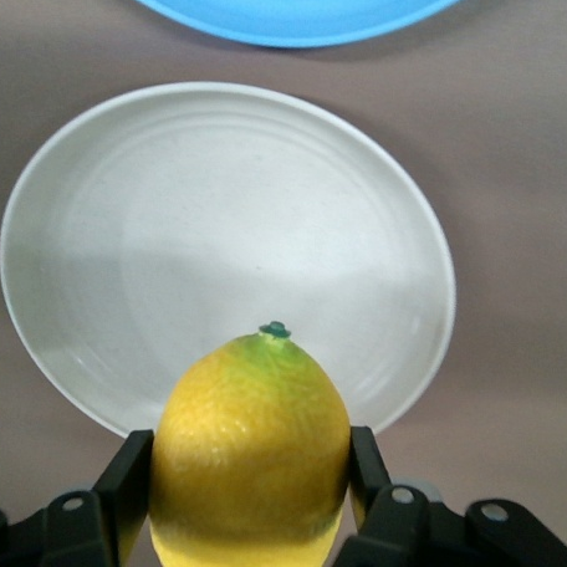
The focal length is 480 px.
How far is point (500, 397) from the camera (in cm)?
25.3
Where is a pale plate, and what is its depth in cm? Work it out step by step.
Position in the image: (193, 213)
Opposite edges: (0, 260), (449, 254)
Size in pixels = sqrt((449 - 0)^2 + (260 - 254)^2) = 449 px
Physical size: about 18.2 cm
Depth = focal length * physical size / size in pixels = 480 * 18.2 / 449 = 19.5 cm
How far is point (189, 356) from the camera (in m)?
0.242
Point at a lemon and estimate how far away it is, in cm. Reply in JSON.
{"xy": [250, 464], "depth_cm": 12.4}
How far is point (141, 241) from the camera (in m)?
0.213
